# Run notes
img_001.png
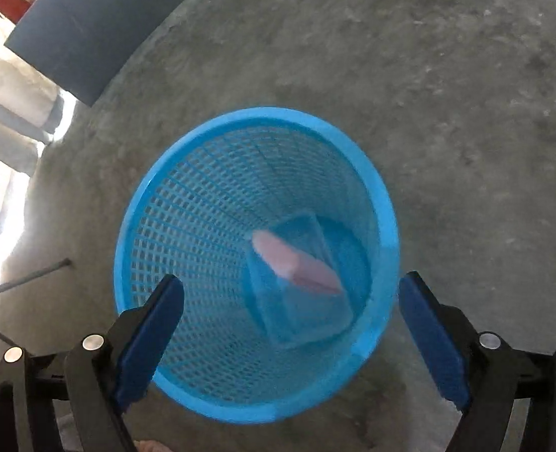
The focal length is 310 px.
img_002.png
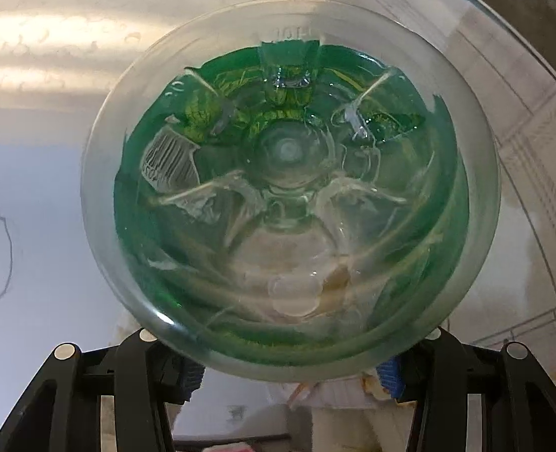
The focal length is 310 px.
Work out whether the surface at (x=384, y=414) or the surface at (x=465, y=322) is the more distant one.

The surface at (x=384, y=414).

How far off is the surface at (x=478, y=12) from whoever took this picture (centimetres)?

12.4 cm.

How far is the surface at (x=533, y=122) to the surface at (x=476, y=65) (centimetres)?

5.4 cm.

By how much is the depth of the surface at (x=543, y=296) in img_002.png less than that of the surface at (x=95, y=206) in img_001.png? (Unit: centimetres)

60.6 cm.

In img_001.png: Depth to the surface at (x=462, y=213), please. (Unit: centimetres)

38.2 cm.

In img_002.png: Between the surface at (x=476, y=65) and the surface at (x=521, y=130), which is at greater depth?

The surface at (x=476, y=65).

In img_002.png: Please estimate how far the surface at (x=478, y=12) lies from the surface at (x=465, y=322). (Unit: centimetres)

18.5 cm.

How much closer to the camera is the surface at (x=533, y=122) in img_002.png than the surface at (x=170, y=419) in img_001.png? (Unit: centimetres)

38.8 cm.

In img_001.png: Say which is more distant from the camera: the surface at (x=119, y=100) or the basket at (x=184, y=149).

The surface at (x=119, y=100).

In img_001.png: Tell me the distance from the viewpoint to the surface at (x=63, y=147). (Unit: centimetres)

88.7 cm.

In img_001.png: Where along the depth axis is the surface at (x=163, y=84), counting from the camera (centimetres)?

72.5 cm.

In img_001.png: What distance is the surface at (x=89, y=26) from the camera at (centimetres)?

65.9 cm.

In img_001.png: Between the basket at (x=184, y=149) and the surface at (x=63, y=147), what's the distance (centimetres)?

91.9 cm.

